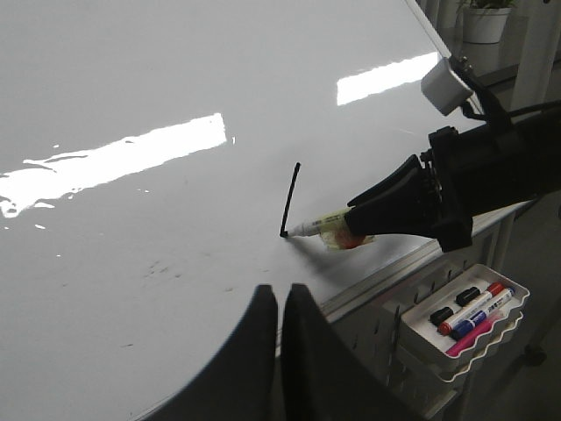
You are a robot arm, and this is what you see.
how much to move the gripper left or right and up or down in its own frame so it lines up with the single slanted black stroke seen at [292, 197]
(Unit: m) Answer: Go 0.015 m right and 0.080 m down.
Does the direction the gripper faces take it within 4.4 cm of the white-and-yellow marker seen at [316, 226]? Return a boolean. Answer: false
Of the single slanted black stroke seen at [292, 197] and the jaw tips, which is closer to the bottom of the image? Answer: The jaw tips are closer to the bottom edge than the single slanted black stroke seen at [292, 197].
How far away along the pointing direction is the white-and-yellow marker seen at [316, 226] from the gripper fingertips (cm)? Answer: About 24.6 cm along the axis.
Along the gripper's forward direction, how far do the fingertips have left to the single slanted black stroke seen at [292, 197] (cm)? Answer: 29.4 cm forward.
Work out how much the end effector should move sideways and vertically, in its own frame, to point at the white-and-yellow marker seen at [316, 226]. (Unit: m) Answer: It's 0.035 m right and 0.088 m down.
